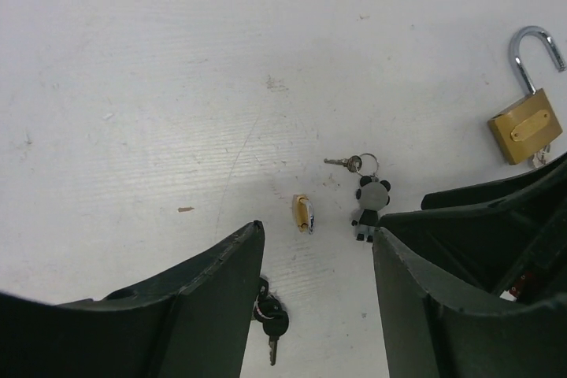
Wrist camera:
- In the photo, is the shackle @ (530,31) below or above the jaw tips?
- Above.
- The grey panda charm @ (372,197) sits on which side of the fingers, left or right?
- Right.
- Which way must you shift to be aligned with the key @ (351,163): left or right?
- Right.
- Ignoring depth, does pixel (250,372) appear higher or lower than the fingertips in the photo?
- Lower.
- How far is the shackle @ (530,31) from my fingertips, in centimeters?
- 33.5cm.
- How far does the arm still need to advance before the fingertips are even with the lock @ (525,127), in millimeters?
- 178mm.
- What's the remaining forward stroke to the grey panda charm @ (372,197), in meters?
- 0.107m.
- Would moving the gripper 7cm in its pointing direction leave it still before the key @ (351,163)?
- Yes.
